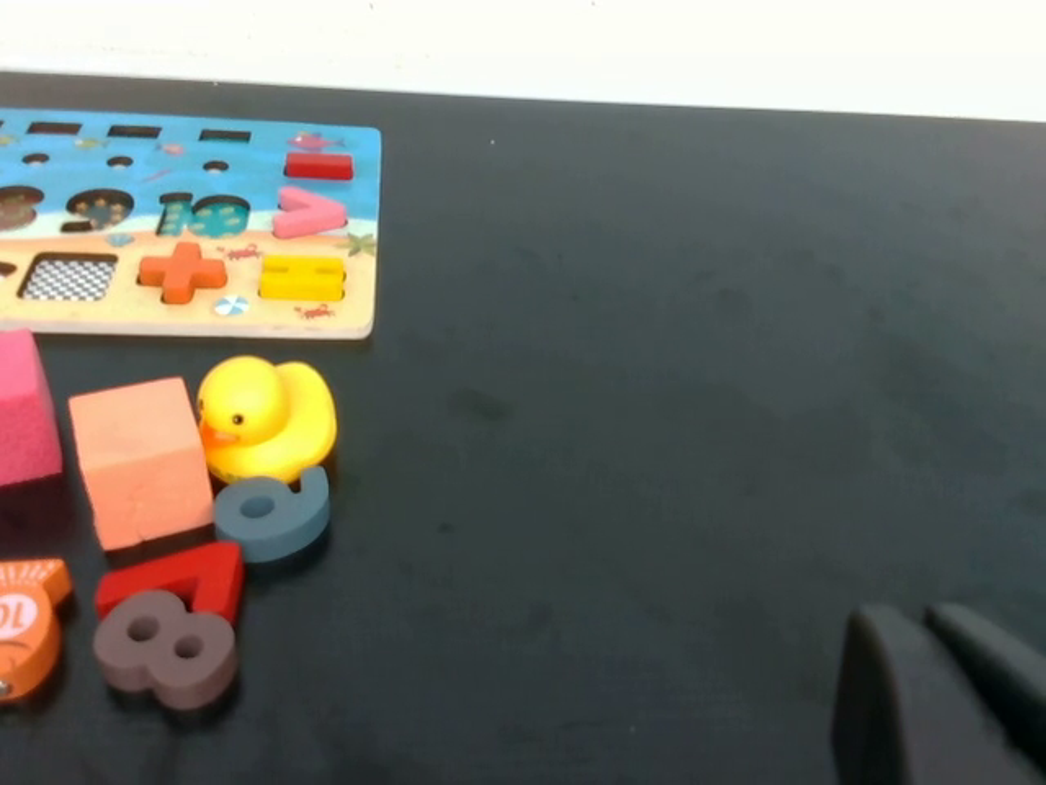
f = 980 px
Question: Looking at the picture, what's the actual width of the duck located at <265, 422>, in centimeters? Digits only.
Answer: 3.9

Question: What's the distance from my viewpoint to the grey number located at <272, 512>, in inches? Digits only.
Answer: 10.7

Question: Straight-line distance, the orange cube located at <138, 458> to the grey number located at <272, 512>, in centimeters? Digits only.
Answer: 3.8

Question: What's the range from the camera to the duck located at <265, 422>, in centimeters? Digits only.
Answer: 28.0

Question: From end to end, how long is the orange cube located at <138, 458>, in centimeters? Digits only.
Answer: 4.4

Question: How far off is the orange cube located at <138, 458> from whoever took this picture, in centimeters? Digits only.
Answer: 25.5

